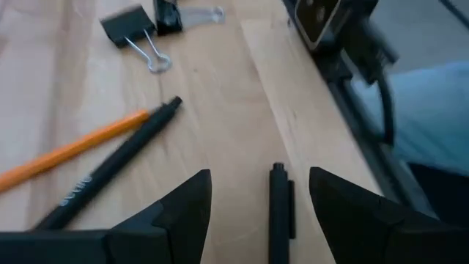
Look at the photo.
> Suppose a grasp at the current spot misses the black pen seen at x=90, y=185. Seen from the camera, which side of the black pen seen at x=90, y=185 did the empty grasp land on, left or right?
right
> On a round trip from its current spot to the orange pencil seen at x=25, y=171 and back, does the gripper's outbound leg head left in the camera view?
yes
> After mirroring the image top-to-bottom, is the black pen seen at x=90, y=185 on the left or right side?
left
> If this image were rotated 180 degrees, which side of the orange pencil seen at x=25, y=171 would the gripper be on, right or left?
left
